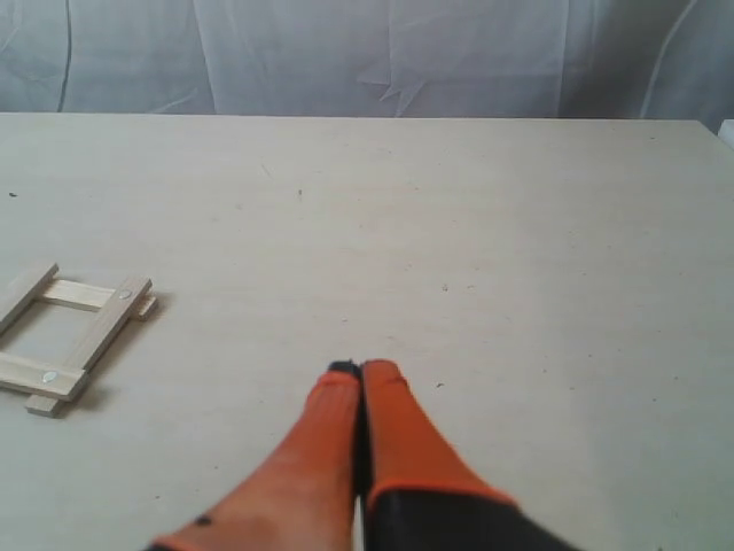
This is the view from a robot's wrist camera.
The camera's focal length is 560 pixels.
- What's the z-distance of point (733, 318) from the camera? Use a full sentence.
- Point (733, 318) lies at roughly 15 in from the camera.
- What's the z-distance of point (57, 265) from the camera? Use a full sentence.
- Point (57, 265) lies at roughly 16 in from the camera.
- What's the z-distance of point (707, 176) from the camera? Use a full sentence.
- Point (707, 176) lies at roughly 21 in from the camera.
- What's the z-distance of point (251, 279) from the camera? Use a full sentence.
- Point (251, 279) lies at roughly 17 in from the camera.
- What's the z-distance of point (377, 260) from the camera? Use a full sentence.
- Point (377, 260) lies at roughly 17 in from the camera.
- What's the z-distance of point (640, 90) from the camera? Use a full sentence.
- Point (640, 90) lies at roughly 30 in from the camera.
